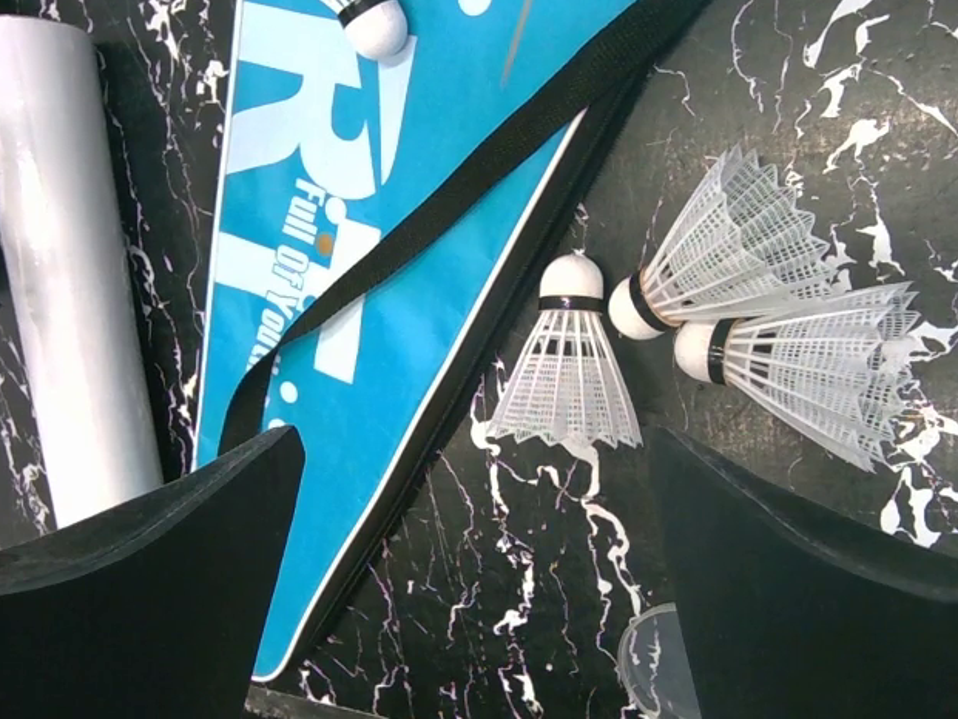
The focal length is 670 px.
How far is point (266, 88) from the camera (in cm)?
33.3
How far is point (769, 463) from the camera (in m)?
0.271
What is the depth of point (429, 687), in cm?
38.0
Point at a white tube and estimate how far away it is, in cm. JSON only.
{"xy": [31, 67], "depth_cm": 35.9}
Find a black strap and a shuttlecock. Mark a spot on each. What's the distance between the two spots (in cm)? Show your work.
Black strap: at (613, 56), depth ≈ 24.9 cm
Shuttlecock: at (563, 403), depth ≈ 25.6 cm
Gap in the image plane ≈ 13.2 cm
Depth gap = 25.6 − 24.9 = 0.7 cm
Straight-line distance = √(gap in the image plane² + depth gap²) = √(13.2² + 0.7²) = 13.2 cm
